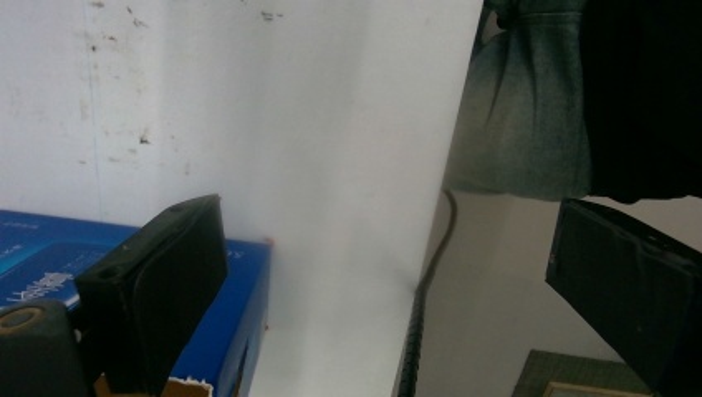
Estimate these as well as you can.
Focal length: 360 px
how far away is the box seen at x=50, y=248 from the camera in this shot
26.6 cm

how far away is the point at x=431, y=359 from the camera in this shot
116.3 cm

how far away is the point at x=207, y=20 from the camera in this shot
27.7 cm

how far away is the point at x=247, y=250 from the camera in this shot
31.8 cm

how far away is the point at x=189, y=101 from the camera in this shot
29.4 cm

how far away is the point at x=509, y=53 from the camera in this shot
42.5 cm

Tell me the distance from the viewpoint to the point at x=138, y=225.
32.5 cm

